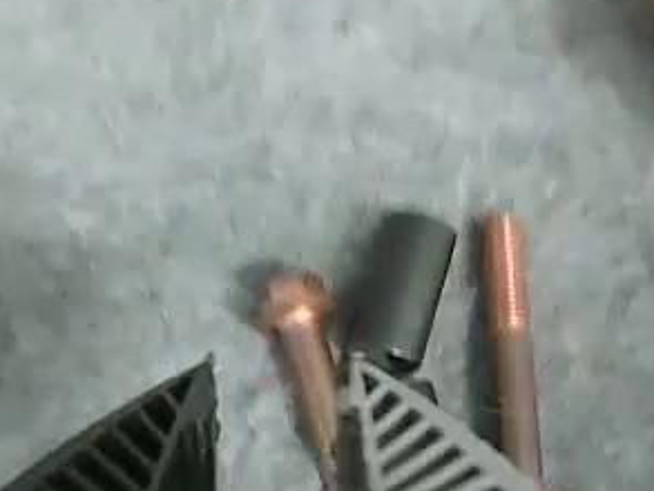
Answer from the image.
In camera coordinates, the point at column 556, row 155 has a depth of twenty-five centimetres.
The loose bolt at column 306, row 358 has a depth from the camera of twenty-two centimetres.
The distance from the camera to the point at column 43, row 382 is twenty-three centimetres.
Of the point at column 597, row 12 and the point at column 228, row 405, nearest the camera position is the point at column 228, row 405.
Relative to the camera, the point at column 630, row 326 sits at a depth of twenty-three centimetres.
Ranking the point at column 530, row 65 and the point at column 318, row 369 by depth, the farther comes out as the point at column 530, row 65.
